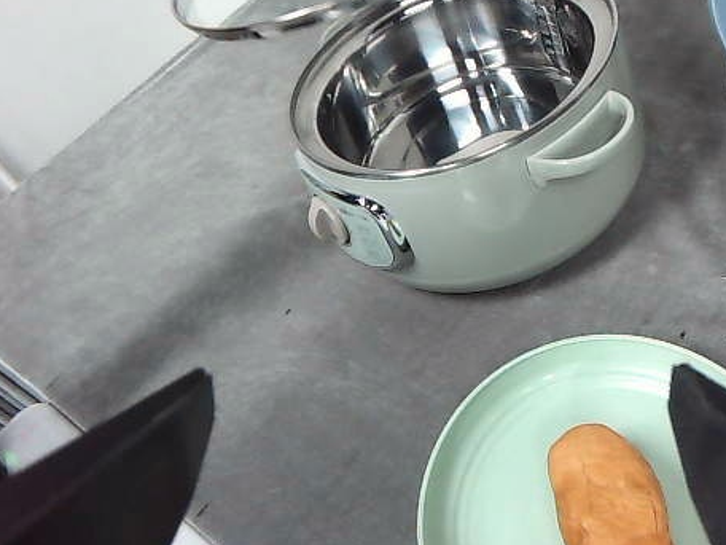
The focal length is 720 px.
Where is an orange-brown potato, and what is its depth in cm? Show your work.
Pixel: (610, 502)
Endpoints: (559, 526), (665, 505)
Span in pixels = √((665 - 559)² + (526 - 505)²) = 108 px
Actual span ≈ 5.1 cm
Depth = focal length × actual span / span in pixels = 720 × 5.1 / 108 = 34.0 cm
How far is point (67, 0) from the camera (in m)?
1.45
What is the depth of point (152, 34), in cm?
159.6
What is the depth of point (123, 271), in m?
0.68
